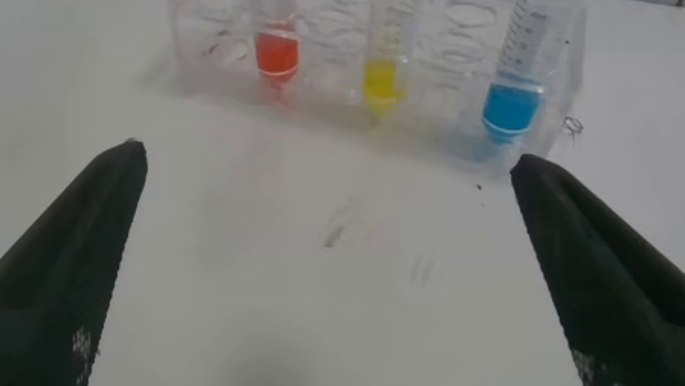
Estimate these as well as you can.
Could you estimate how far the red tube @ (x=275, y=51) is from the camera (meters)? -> The depth is 0.309 meters.
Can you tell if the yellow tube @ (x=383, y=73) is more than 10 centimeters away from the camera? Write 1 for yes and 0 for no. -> 1
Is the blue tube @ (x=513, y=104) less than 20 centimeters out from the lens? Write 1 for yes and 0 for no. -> 0
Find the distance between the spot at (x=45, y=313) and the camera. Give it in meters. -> That's 0.070 meters.
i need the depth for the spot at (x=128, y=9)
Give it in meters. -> Roughly 0.412 meters from the viewpoint.
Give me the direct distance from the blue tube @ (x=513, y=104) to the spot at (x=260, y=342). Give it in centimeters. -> My estimate is 18.4 centimeters.
